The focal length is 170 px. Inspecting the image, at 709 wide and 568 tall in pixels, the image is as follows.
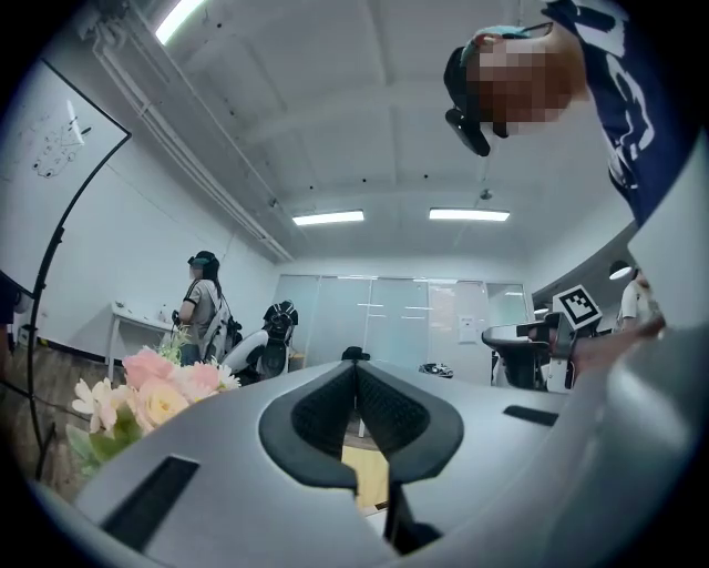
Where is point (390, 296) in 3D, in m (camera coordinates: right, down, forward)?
(0.727, 0.302, 3.244)

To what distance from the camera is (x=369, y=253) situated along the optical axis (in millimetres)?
3774

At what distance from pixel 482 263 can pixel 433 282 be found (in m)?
1.240

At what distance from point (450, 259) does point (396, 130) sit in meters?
2.654

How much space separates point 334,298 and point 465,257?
298.8 centimetres

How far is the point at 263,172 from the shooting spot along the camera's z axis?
2903 millimetres

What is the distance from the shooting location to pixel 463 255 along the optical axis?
10.653 feet

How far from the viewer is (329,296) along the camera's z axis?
11.611 ft

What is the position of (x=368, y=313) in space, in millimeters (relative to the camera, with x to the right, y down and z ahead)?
(285, 621, 3201)

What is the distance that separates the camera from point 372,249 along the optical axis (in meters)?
3.803

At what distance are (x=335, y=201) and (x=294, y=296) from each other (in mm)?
2298

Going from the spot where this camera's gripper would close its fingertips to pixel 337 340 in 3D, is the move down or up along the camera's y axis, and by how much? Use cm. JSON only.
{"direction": "down", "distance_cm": 107.6}

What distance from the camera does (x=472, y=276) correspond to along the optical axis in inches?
118.75

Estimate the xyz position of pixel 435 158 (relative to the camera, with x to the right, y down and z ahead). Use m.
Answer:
(1.397, -2.097, 2.299)

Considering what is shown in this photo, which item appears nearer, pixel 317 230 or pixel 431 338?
pixel 431 338

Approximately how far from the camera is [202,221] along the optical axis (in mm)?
2266

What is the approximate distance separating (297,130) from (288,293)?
331.1 centimetres

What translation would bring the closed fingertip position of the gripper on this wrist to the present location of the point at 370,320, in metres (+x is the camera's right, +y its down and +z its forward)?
(0.315, 0.684, 3.022)

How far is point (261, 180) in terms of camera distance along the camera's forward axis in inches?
85.66

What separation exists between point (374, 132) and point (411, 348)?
3.647m

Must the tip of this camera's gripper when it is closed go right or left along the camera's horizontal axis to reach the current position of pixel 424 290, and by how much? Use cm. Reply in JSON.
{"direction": "right", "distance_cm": 139.2}

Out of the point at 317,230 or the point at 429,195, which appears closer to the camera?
the point at 429,195

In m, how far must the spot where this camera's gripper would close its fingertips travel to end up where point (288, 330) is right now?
2.329

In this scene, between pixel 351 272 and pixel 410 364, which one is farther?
pixel 351 272

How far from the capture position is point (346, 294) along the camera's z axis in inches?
136.68
